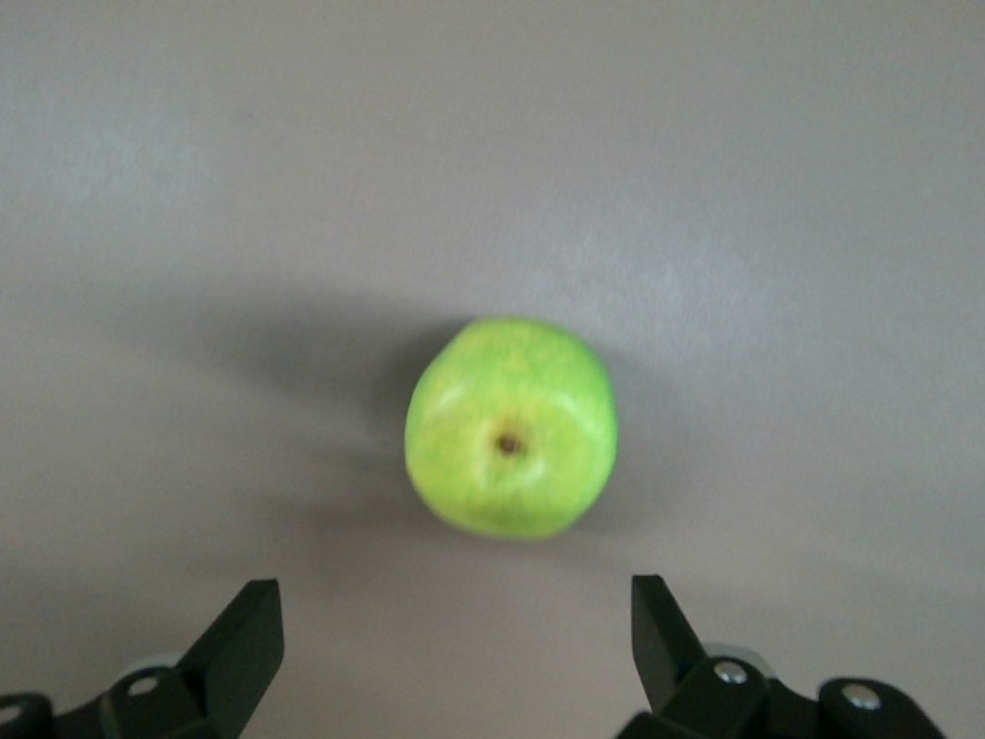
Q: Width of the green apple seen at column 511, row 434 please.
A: 7.3 centimetres
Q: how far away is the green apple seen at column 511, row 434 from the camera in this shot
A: 19.8 centimetres
